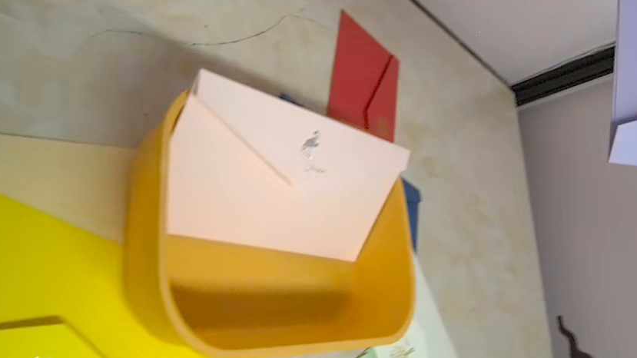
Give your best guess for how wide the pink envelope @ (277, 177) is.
Approx. 0.11 meters
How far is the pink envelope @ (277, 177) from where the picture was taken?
Approx. 0.37 meters
